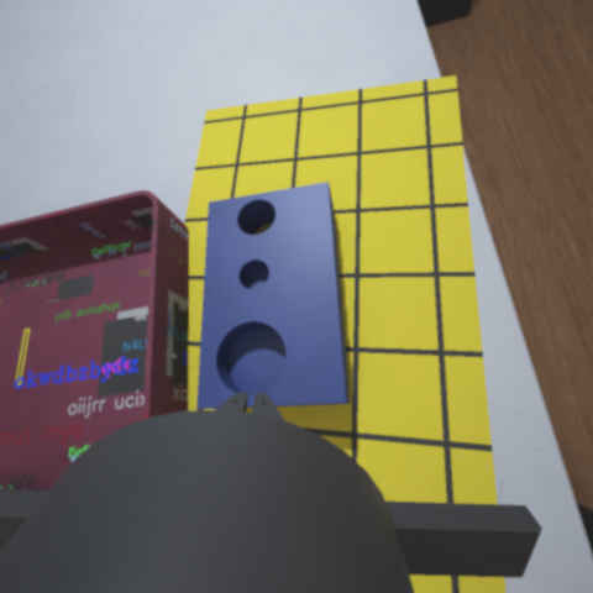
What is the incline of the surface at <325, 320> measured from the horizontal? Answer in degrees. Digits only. 0
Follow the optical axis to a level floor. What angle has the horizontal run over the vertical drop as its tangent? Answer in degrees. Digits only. 22
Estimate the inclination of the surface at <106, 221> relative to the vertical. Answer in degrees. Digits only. 0
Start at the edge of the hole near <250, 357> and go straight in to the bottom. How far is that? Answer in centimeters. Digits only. 2
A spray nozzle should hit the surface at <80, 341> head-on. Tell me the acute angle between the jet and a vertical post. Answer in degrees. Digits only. 0
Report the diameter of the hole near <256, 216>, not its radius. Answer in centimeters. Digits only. 3
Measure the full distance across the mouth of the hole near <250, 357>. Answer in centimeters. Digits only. 5
